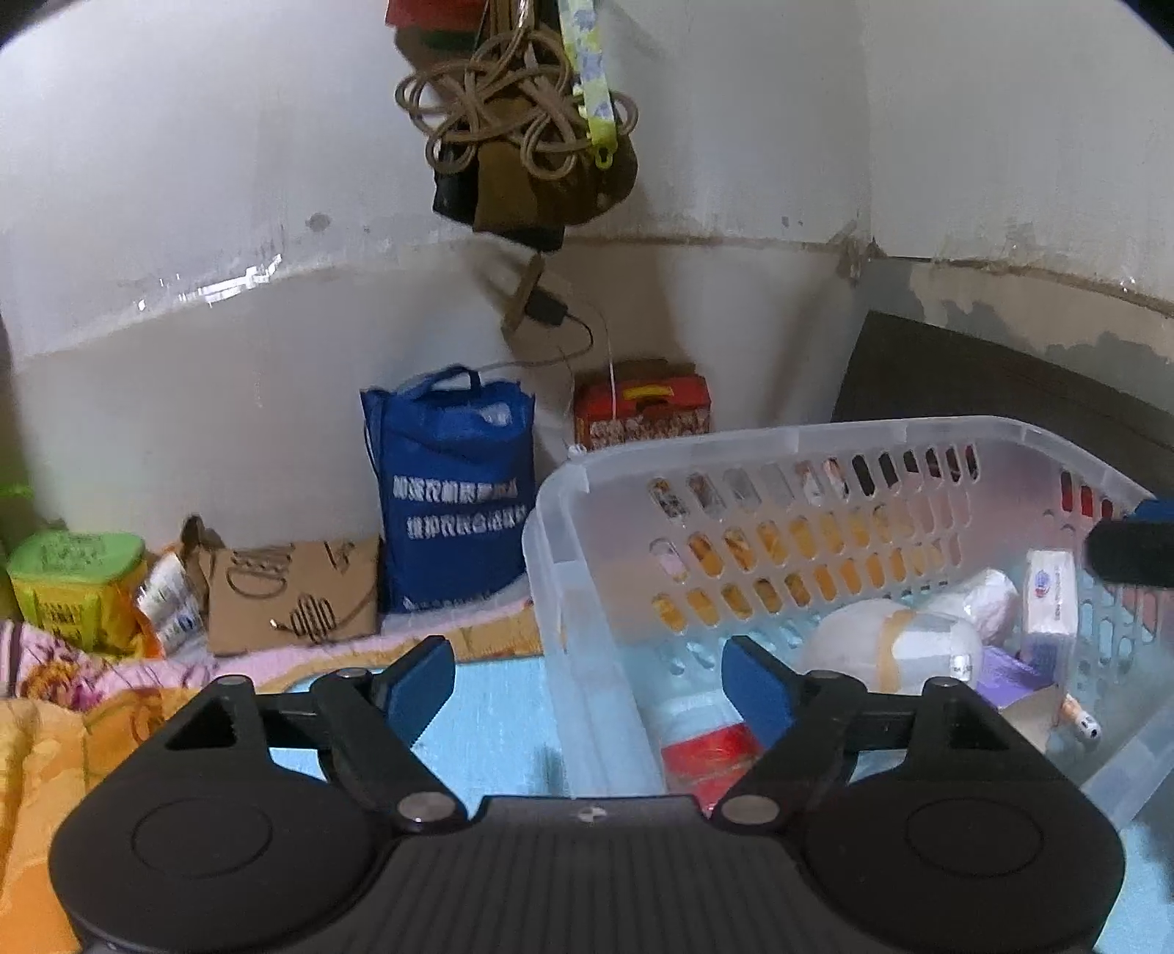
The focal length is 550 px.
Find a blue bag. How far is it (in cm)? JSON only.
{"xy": [456, 492], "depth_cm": 79.0}
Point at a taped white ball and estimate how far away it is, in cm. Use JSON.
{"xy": [892, 646], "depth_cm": 18.1}
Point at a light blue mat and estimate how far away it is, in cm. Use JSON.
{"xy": [500, 734], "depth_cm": 24.9}
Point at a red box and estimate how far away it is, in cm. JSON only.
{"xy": [643, 412], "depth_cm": 98.7}
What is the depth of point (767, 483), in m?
0.224
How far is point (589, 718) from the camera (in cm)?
10.6
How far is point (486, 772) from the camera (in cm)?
22.9
